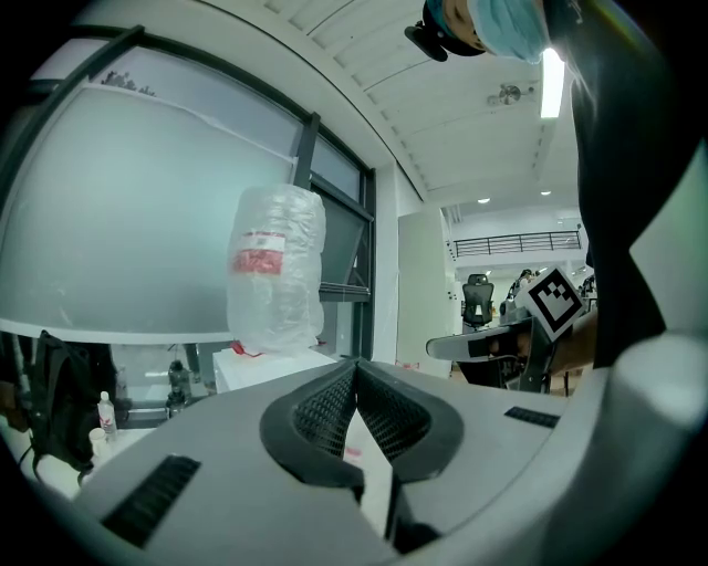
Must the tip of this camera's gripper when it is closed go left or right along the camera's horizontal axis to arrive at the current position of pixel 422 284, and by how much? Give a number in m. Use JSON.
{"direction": "right", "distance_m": 0.614}

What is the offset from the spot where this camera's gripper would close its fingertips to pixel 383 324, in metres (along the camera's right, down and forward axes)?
(0.282, 0.376, 1.532)

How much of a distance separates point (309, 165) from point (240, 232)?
1074 millimetres

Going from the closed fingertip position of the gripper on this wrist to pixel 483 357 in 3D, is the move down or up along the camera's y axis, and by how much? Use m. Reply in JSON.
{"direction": "down", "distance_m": 0.034}

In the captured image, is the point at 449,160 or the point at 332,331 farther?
the point at 449,160

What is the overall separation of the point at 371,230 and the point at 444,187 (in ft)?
7.256

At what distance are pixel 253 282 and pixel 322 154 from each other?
171.0cm

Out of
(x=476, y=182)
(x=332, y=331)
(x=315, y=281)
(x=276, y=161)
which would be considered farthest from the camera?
(x=476, y=182)

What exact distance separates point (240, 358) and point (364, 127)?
83.68 inches

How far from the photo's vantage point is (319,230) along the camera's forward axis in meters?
0.480

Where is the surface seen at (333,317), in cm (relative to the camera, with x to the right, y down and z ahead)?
(-22.2, 38.0, 173.6)

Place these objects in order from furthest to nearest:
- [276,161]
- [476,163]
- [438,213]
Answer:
1. [476,163]
2. [438,213]
3. [276,161]

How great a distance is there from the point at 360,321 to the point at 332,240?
2.974 ft

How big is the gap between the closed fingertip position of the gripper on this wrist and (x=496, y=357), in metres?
0.165

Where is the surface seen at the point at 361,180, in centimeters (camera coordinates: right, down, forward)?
(8.7, -133.5, 199.6)

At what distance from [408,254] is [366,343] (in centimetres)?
101.6

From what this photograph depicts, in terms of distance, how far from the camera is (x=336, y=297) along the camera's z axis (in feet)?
4.493

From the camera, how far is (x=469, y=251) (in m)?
6.658

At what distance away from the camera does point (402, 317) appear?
1.551 m

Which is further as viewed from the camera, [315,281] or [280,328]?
[315,281]

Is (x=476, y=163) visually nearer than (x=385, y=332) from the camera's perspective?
No

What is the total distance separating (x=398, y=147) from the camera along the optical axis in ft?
6.100

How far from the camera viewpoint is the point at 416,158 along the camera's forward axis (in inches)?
84.49

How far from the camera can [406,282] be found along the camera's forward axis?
61.85 inches

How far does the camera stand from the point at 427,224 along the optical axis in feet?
4.948

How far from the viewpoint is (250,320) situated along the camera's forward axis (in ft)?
1.153

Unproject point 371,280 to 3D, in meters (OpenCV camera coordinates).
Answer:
(0.177, -0.019, 1.770)
